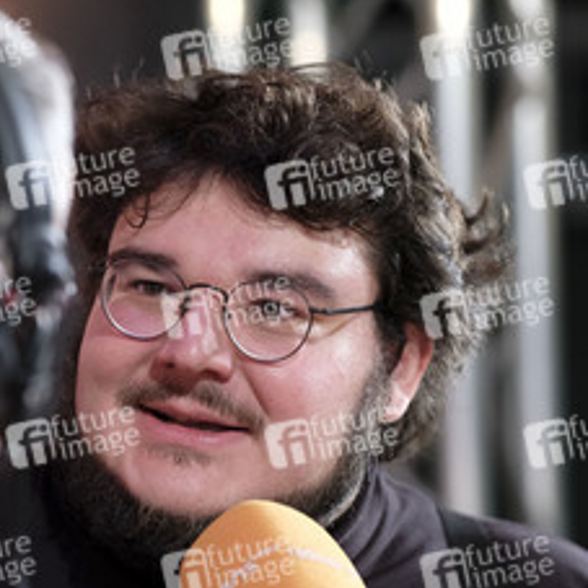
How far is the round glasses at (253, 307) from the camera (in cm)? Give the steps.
Edge pixels: (110, 263), (373, 311)
Real size ~ 13.8 cm
Size in the image = sqrt((373 - 110)**2 + (311 - 263)**2) = 267 px
Focal length ~ 4380 px
Distance from the camera = focal length * real size / size in the image = 4380 * 13.8 / 267 = 226.4 cm
